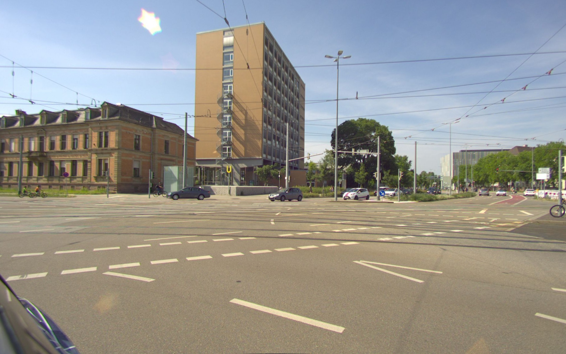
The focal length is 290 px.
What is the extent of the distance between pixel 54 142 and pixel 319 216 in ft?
176

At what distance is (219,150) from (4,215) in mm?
54366

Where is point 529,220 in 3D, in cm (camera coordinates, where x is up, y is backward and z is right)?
(-201, -1369, 1165)

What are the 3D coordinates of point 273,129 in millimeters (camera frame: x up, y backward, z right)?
(11667, -76028, -1234)

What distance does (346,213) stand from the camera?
17553 millimetres

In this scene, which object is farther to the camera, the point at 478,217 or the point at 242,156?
the point at 242,156

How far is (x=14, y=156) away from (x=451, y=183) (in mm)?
74968

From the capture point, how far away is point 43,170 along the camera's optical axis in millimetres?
50220

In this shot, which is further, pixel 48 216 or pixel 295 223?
pixel 48 216

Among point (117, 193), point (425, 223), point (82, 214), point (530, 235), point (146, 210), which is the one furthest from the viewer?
point (117, 193)

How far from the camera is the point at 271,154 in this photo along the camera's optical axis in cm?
7385

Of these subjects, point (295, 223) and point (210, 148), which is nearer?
point (295, 223)

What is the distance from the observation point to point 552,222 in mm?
13311

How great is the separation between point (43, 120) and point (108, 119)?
1591 cm

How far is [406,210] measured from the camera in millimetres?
20282

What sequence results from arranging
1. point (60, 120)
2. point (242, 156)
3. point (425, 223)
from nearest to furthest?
point (425, 223)
point (60, 120)
point (242, 156)

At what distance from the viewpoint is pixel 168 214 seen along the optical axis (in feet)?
50.9

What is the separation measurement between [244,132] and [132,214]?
2148 inches

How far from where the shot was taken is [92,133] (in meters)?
45.9

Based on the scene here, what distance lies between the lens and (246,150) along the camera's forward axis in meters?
68.0

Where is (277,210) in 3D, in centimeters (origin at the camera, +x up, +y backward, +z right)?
(-213, -1860, -7)

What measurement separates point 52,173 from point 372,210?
178 feet

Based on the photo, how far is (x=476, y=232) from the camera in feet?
33.9
